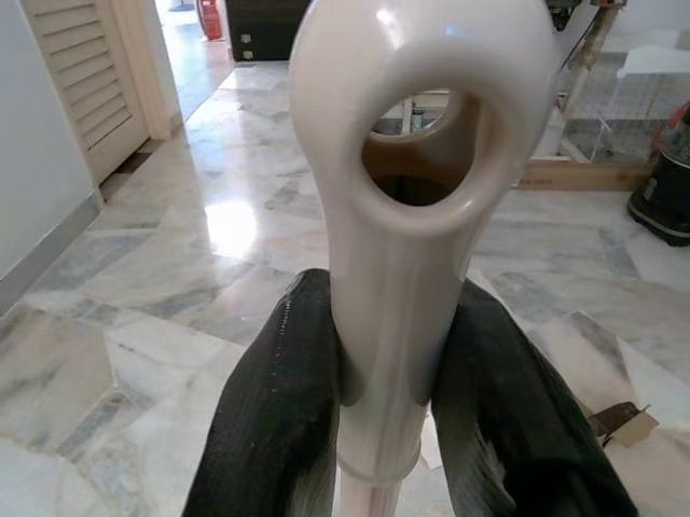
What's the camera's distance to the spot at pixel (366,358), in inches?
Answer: 2.9
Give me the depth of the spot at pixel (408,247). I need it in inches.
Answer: 2.4
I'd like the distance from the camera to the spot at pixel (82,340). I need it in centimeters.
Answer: 115.8
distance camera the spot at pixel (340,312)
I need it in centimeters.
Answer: 7.3
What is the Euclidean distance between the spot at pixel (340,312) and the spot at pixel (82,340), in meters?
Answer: 1.310
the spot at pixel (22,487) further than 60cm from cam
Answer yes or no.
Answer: yes
